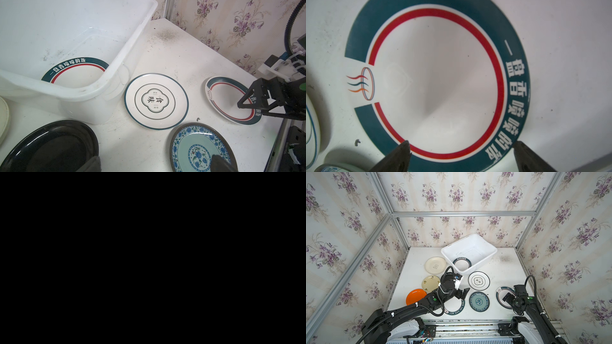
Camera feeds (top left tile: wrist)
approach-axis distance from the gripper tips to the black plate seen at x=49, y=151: 0.094 m
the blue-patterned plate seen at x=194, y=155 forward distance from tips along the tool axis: 0.114 m
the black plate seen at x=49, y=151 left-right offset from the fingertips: left: 0.206 m
